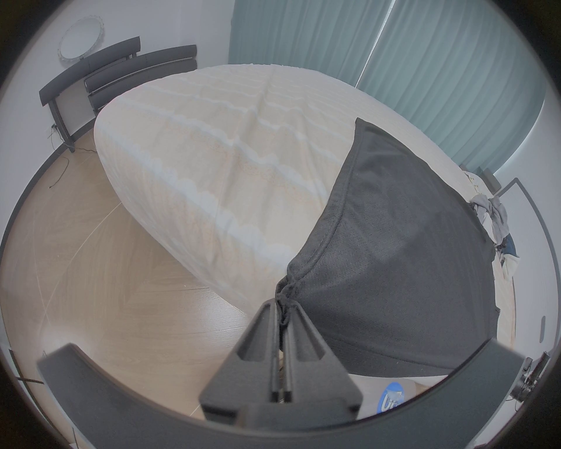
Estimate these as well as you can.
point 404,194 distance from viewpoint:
7.2 in
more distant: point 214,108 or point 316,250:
Point 214,108
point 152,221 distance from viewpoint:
6.6 in
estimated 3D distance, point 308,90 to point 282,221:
18.4 in
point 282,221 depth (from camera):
4.8 in
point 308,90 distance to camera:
13.9 in
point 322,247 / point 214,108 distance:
9.9 in
